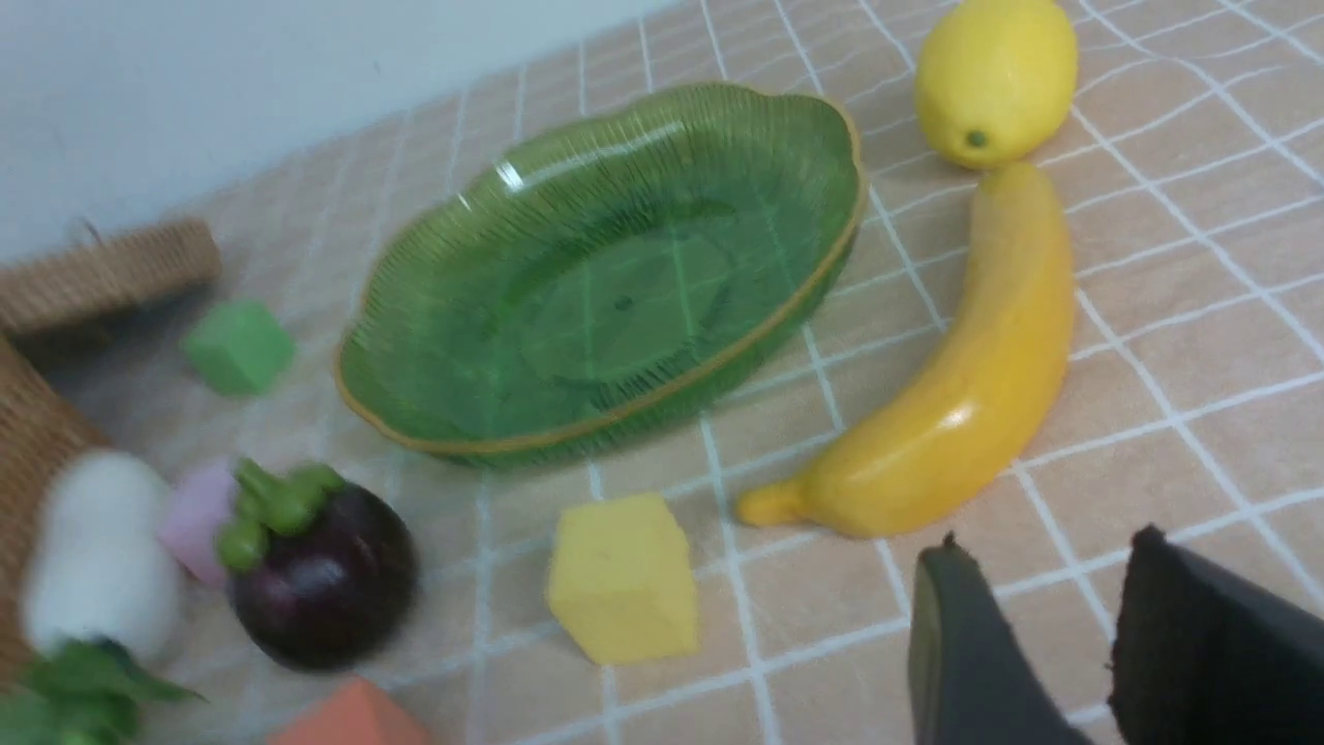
[request] Reading the objects left to right like words in a sentence, does the lemon come before or after the green cube at (236, 345)?
[reply] After.
[request] If I'm looking into the lens and want the pink cube at (200, 513) moved next to the banana, do I move it to my left or right?
[reply] Left.
[request] Which direction, right or left, must x grow across the image so that the pink cube at (200, 513) gets a larger x than the lemon?
[reply] Left.
[request] For a person facing the camera, which one is on their left, the banana or the green cube at (236, 345)?
[reply] The banana.
[request] Suppose the white radish moved straight down the image without any sideways drift. Would it end up in the right half of the frame?
[reply] No.
[request] Cropping in from just one edge, from which edge, top or bottom, would the pink cube at (200, 513) survive longer than the green cube at (236, 345)?
[reply] Top.
